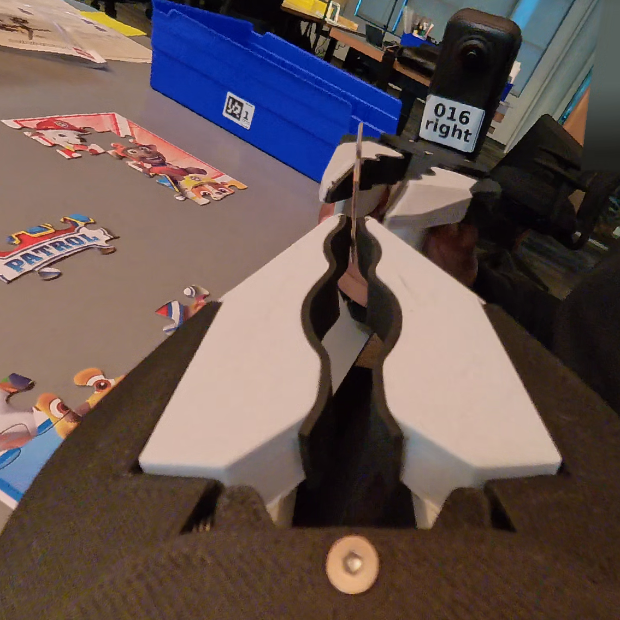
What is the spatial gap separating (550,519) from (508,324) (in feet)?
0.129

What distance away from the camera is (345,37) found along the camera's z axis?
5.142 feet

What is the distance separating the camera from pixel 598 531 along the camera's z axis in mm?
56

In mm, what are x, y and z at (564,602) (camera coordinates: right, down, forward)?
(28, 31, 48)

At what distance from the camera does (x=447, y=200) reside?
0.182m

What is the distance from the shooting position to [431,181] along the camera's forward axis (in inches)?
7.25

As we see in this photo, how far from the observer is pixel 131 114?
1.577 ft

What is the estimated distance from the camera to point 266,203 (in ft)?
1.411

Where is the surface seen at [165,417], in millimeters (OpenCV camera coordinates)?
(-22, 16, 77)

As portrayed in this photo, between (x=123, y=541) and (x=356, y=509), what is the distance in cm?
17.1

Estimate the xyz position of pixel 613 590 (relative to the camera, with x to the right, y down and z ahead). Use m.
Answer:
(0.034, 0.030, 0.048)

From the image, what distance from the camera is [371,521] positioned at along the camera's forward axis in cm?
21.2

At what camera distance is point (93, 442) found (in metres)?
0.075

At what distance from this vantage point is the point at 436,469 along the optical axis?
0.069 meters
